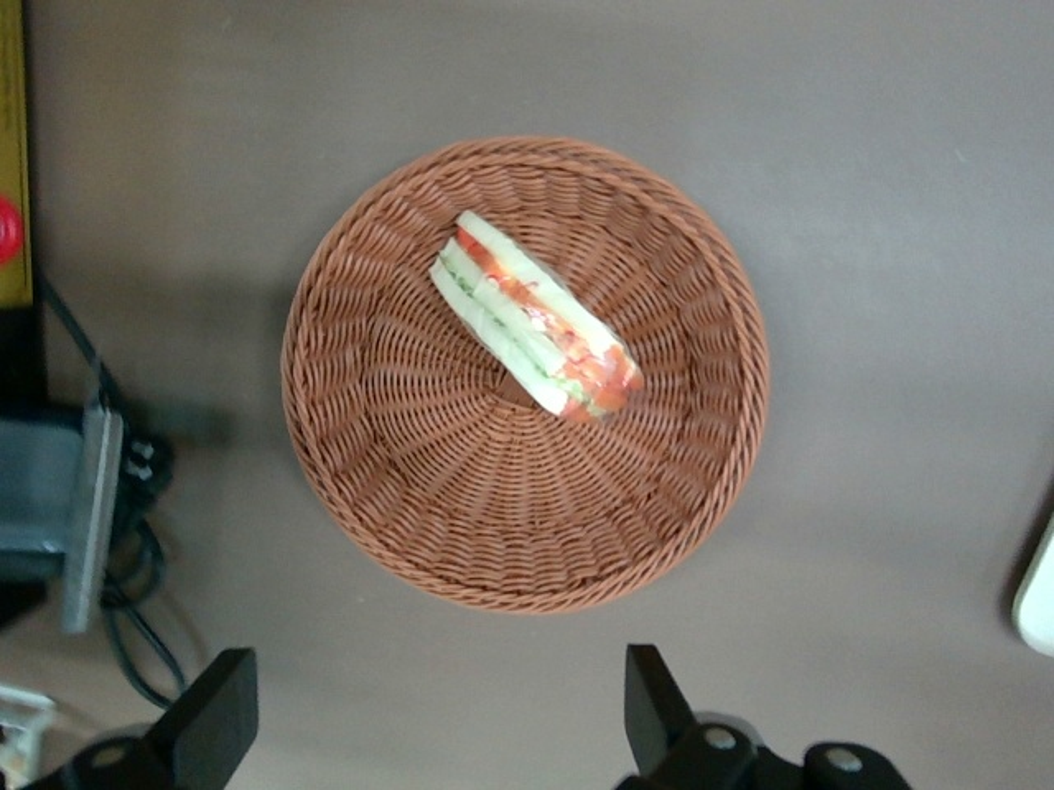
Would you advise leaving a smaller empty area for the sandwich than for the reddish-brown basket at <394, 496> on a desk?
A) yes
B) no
A

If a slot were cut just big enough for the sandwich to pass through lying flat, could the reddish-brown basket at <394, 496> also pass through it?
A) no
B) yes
A

